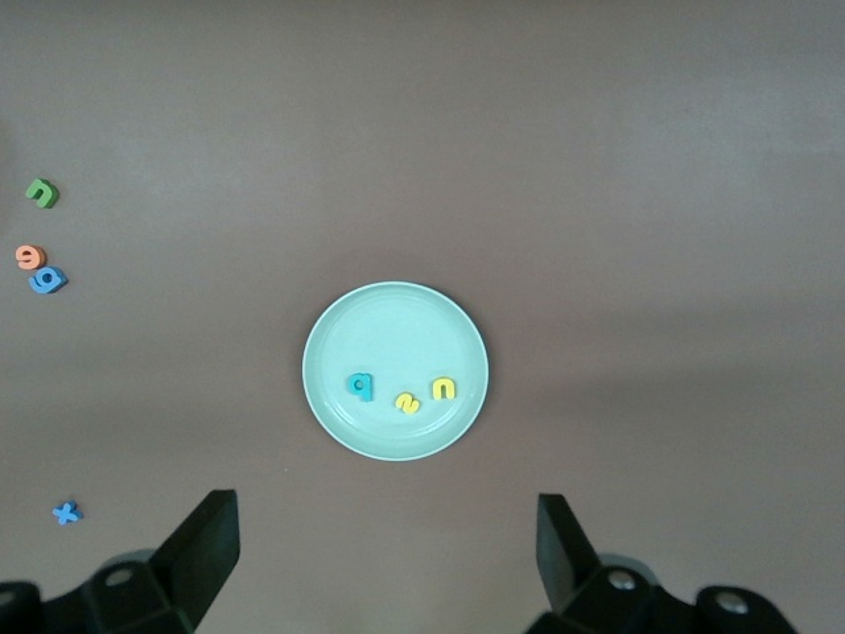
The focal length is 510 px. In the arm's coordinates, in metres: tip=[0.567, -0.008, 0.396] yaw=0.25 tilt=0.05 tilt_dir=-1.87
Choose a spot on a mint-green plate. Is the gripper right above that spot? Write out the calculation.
Mint-green plate: at (400, 333)
Going straight down, the gripper lands at: (421, 316)
Offset right in the picture ~ -0.022 m
Offset up in the picture ~ -0.018 m
Picture right, in the arm's axes = (cos(yaw), sin(yaw)) = (cos(0.25), sin(0.25)) = (0.969, 0.247)
Picture up, in the arm's axes = (-sin(yaw), cos(yaw)) = (-0.247, 0.969)
Move = offset right * picture right + offset up * picture up = -0.022 * (0.969, 0.247) + (-0.018) * (-0.247, 0.969) = (-0.017, -0.023) m
Goal = tip + move = (0.567, -0.008) + (-0.017, -0.023) = (0.550, -0.031) m
Length of the move = sqrt((-0.017)**2 + (-0.023)**2) = 0.029 m
Lined up (within 0.02 m)? 0.029 >= 0.02, so no
